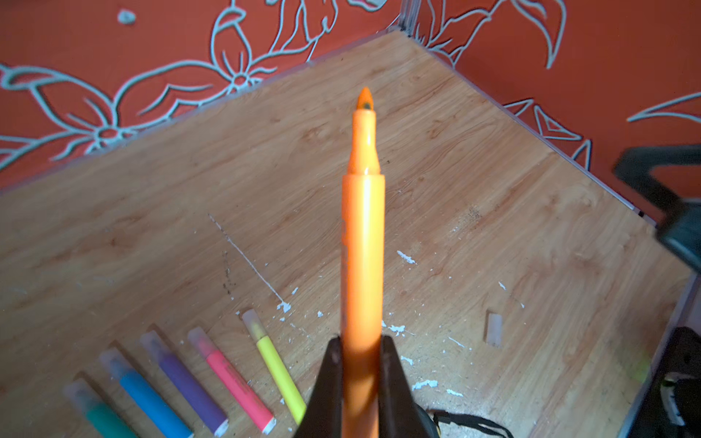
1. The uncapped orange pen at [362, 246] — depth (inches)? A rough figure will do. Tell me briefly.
The depth is 3 inches.
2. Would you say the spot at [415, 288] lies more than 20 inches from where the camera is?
nope
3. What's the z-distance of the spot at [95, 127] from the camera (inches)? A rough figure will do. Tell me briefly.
Looks like 15 inches.
